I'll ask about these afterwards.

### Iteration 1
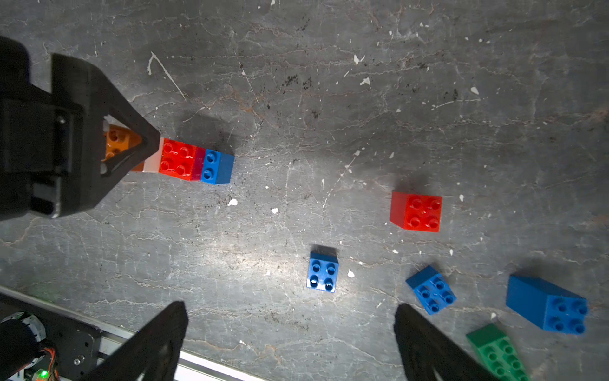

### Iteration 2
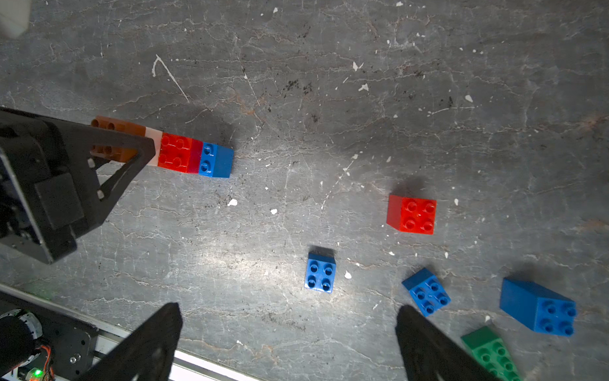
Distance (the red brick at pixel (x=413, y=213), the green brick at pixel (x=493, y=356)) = 170mm.
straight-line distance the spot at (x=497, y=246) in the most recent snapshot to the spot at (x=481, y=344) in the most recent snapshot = 98mm.
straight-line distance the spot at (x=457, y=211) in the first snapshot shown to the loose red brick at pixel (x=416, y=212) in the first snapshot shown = 72mm.
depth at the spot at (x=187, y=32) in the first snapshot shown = 249mm.
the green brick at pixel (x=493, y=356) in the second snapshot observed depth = 245mm.
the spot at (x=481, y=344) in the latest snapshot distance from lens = 248mm.
